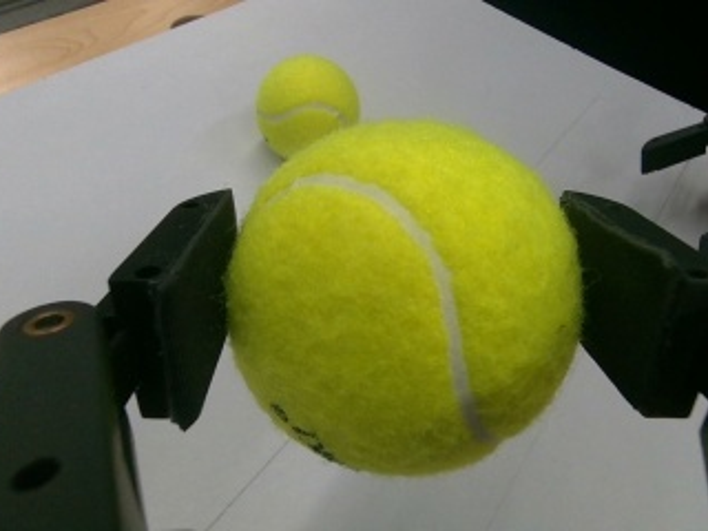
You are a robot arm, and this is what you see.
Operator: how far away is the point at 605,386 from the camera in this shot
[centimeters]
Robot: 25.9 cm.
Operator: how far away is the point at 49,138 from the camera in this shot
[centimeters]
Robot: 31.1 cm.
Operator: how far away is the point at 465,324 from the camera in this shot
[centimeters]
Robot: 7.6 cm.
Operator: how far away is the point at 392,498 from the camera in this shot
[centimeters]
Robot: 21.0 cm.
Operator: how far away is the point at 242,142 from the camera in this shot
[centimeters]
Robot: 33.2 cm.
